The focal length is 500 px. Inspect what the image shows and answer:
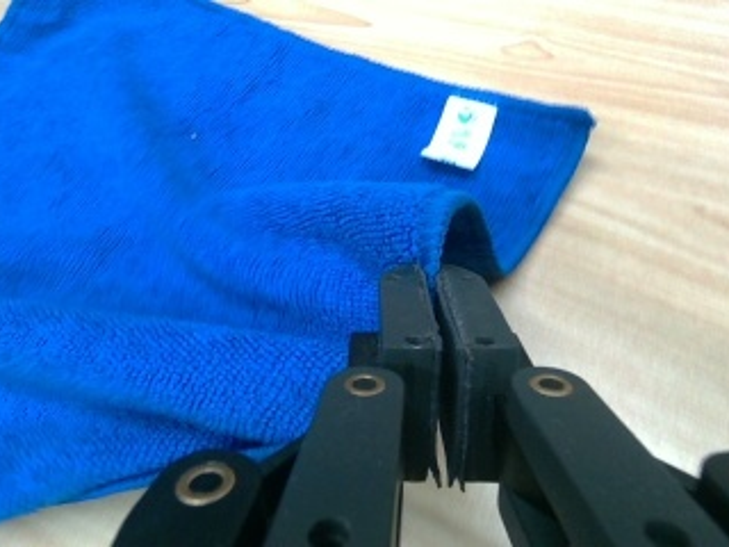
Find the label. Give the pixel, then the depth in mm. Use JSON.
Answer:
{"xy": [461, 131], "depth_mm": 187}

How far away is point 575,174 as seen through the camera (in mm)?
173

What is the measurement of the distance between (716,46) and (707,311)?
0.115 m

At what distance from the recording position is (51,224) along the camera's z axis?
209mm

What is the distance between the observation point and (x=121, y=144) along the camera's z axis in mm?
221

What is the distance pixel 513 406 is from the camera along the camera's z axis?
68 millimetres

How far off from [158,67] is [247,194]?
10.7 centimetres

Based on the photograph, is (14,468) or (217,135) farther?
(217,135)

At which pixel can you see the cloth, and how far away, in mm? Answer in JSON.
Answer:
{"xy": [130, 229], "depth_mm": 200}

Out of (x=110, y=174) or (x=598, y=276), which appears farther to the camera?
(x=110, y=174)

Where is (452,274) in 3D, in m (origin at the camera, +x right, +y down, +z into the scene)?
(0.019, 0.000, 0.109)

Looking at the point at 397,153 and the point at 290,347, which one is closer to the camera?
the point at 290,347

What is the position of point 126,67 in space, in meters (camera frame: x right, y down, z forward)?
(-0.115, -0.100, 0.244)

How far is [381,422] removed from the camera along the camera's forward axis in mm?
62

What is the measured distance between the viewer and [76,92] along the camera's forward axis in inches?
9.58

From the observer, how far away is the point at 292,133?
0.207 m

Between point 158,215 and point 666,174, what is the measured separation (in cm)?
18.9

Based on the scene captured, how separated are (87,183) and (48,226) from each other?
2.4 cm

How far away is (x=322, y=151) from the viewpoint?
0.655ft
